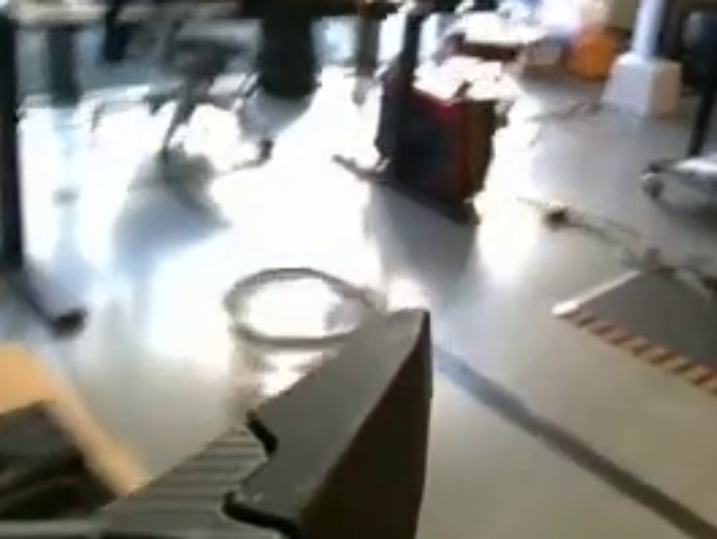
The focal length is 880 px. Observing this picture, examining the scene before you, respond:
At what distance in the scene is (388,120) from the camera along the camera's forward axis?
3275mm

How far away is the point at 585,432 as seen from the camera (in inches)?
80.25

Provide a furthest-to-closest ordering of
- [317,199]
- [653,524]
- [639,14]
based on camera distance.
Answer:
1. [639,14]
2. [317,199]
3. [653,524]

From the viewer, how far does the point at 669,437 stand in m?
2.043

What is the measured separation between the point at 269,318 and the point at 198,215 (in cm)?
67.6

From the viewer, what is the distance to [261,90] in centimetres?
384.3

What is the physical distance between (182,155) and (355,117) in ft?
2.458

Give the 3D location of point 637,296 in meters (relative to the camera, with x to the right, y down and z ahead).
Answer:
(0.874, 0.088, 2.673)

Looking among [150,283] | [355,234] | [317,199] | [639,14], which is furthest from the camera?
[639,14]

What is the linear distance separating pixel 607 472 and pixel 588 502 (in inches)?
4.36

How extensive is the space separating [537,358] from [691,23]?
3.063 m

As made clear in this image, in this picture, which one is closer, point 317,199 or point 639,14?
point 317,199

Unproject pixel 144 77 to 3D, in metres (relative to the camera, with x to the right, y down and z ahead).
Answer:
(-0.839, -0.774, 3.645)

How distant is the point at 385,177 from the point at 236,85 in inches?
34.69

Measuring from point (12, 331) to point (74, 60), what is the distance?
1.645 m

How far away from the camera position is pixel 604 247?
9.745 ft

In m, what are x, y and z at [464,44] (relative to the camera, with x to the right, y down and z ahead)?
(0.531, -1.131, 4.330)

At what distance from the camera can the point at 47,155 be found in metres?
3.249

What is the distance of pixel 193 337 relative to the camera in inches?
90.98

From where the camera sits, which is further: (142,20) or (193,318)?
(193,318)

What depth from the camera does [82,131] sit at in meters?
3.505

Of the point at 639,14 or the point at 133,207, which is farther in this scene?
the point at 639,14

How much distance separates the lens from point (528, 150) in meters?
3.828
